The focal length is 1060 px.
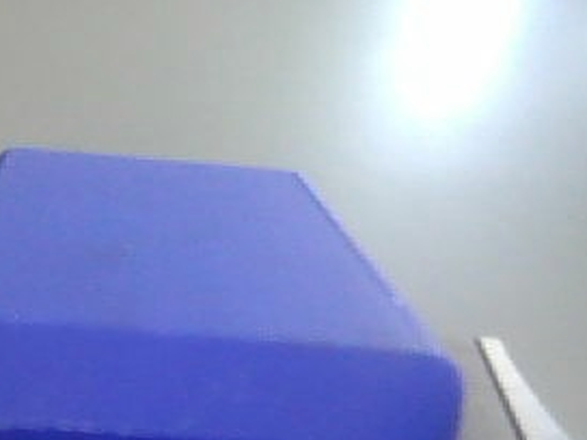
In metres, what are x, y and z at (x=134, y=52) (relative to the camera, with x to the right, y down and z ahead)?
(-0.268, -0.286, 1.790)

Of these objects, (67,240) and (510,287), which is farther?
(510,287)

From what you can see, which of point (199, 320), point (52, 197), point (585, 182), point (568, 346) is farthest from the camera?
point (585, 182)

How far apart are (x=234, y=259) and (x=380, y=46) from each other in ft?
6.26

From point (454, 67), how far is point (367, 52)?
0.514 feet

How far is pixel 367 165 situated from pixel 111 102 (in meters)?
0.42

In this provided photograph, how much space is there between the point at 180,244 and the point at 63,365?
2.7 centimetres

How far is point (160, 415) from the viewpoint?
0.08 m

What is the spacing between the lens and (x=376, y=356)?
0.09 meters

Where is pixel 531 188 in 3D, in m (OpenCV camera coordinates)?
(0.372, -0.051, 1.777)

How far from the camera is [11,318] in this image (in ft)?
0.28

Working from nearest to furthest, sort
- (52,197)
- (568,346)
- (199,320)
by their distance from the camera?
(199,320)
(52,197)
(568,346)

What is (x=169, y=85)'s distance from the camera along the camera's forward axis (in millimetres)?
1748

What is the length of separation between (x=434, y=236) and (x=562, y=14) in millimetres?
771

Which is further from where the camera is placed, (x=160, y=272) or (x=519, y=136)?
(x=519, y=136)

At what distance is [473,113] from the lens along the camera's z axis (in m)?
1.89

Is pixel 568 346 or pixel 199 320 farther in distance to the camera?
pixel 568 346

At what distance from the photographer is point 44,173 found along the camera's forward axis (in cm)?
12.8

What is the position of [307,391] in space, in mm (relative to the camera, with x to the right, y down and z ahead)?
(1, 13, 86)

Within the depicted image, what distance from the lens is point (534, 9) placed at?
219.1cm

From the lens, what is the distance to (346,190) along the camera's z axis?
1663 mm

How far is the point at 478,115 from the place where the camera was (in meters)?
1.89

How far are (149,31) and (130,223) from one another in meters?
1.78
